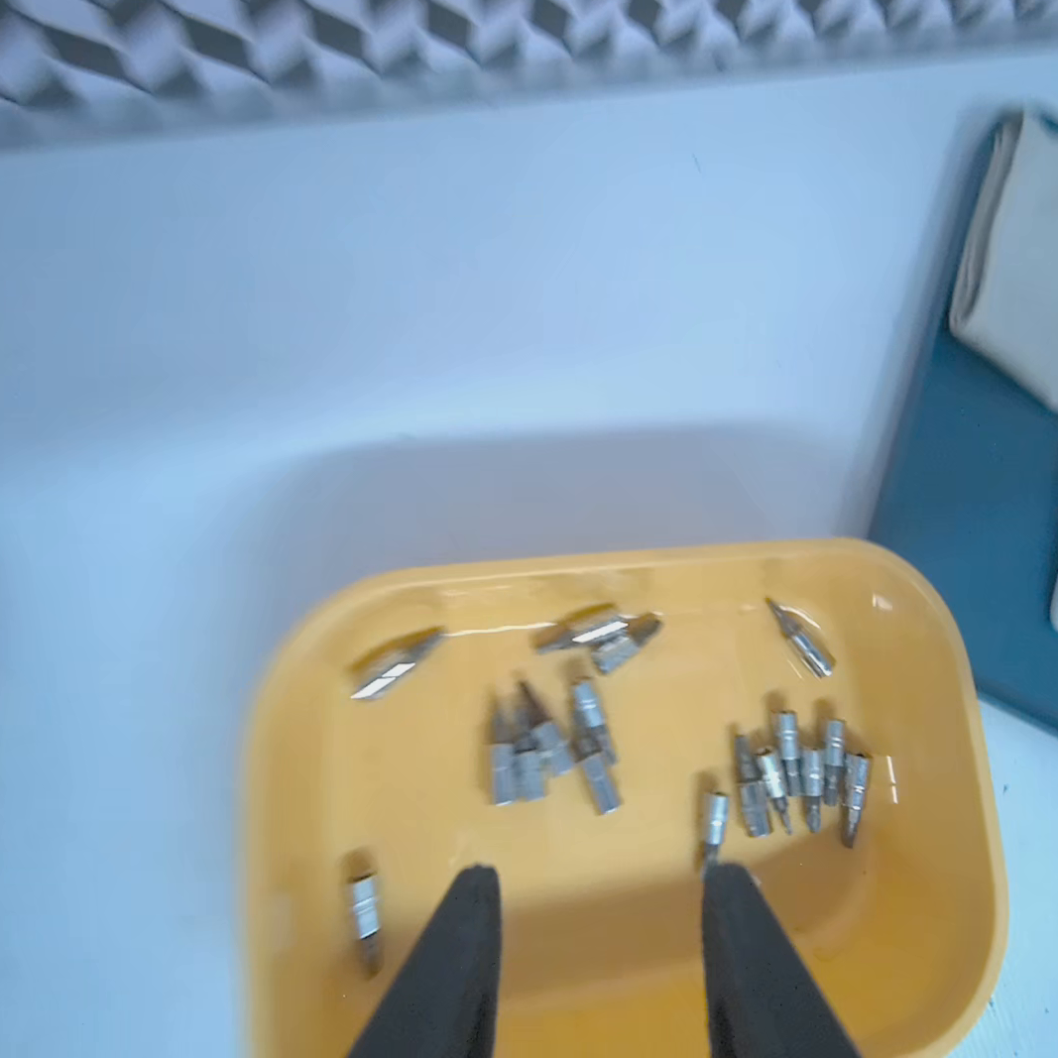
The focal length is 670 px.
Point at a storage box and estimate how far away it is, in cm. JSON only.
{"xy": [271, 794], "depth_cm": 20.8}
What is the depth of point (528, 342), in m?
0.314
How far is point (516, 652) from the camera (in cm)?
27.9
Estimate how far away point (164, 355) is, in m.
0.277
